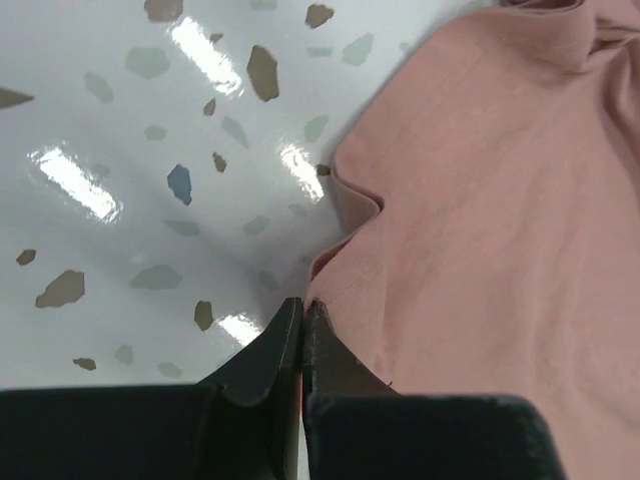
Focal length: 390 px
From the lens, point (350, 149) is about 7 inches away.
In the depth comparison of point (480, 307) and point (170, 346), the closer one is point (170, 346).
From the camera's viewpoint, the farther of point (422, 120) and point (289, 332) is point (422, 120).
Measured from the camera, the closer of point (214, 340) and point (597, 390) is point (214, 340).
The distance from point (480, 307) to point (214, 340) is 5 inches.
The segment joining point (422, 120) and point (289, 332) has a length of 5 inches.
